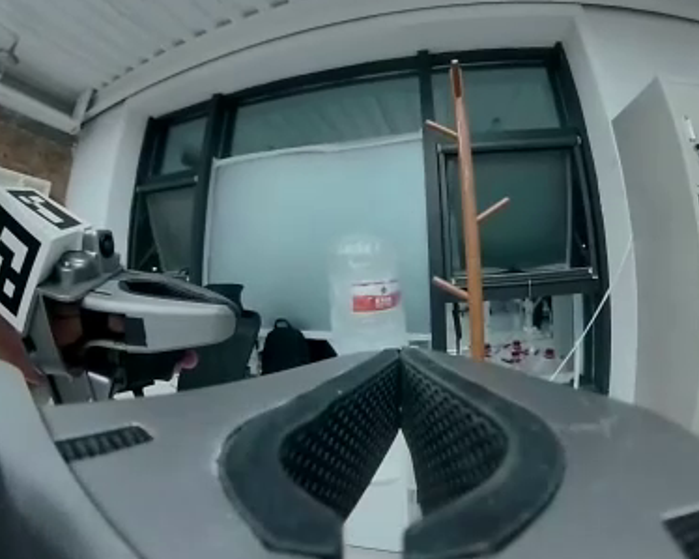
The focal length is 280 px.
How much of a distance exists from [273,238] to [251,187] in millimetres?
435

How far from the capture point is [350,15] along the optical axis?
4.149 ft

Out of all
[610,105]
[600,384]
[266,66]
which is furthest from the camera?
[266,66]

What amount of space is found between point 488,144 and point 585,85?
704 millimetres

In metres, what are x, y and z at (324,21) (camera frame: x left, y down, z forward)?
(0.234, -1.589, 1.325)

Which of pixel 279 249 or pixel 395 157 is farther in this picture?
pixel 279 249

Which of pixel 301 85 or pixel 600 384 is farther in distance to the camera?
pixel 301 85

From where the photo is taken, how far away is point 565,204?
1.365 meters

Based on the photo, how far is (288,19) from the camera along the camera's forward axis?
1.385m

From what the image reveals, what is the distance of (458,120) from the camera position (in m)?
0.578

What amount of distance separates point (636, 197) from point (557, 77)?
3.577 feet

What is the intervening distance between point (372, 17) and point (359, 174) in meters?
1.016

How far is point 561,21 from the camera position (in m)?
0.913

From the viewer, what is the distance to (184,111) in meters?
2.254

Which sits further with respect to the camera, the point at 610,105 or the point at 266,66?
the point at 266,66

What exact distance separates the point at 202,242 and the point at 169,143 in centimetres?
129.7

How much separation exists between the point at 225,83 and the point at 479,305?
2.451 metres

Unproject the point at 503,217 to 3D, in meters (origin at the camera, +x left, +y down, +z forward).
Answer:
(-0.932, -0.347, 1.517)

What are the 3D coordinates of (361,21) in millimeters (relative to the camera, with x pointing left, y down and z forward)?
(-9, -1555, 1277)

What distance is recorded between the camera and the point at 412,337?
5.327ft

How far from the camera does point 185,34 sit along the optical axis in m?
1.588

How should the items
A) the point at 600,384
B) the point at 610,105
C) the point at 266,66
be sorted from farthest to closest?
the point at 266,66 > the point at 600,384 > the point at 610,105

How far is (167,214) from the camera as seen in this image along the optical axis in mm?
2371
